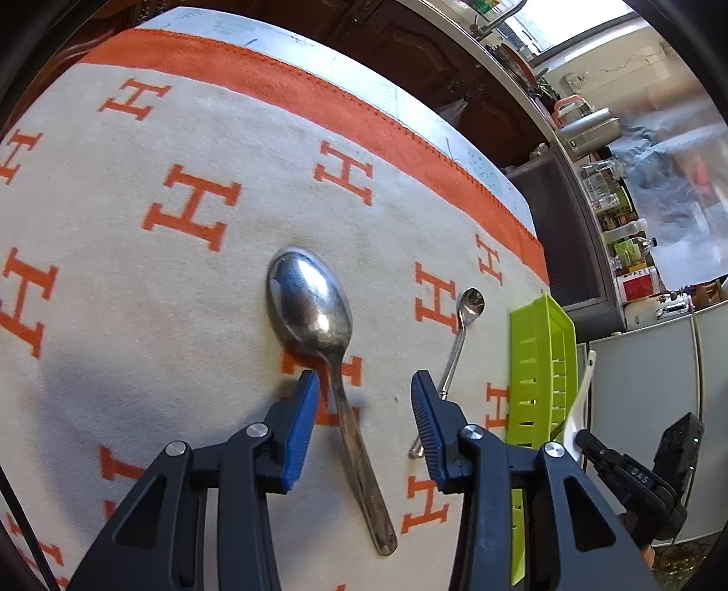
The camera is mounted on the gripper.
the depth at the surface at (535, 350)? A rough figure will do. 23 cm
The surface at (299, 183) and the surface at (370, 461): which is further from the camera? The surface at (299, 183)
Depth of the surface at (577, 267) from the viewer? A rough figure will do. 60 cm
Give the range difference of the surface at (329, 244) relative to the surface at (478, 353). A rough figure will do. -6 cm
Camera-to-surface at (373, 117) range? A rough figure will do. 22 cm
